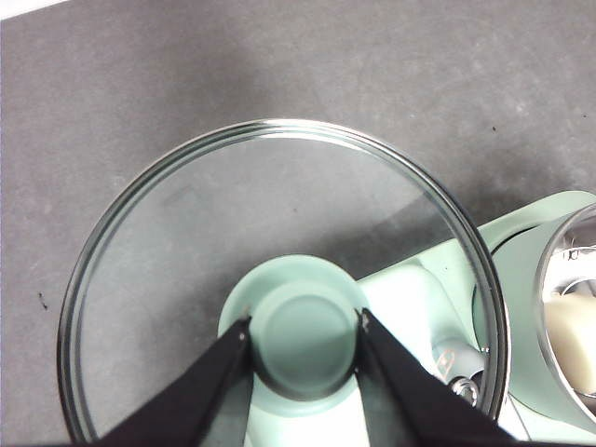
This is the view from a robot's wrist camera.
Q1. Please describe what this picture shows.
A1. A gripper is at the pale green knob of a round glass lid, above a grey surface with a pale green appliance and a metal-rimmed container partly in view.

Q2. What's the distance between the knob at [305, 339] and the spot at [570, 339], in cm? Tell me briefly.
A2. Looks like 27.2 centimeters.

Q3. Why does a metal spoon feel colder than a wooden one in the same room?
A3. Metal conducts heat away from your hand faster than wood does.

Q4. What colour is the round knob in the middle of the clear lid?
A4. The knob is pale green.

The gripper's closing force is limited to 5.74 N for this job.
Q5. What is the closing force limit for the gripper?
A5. 5.74 N

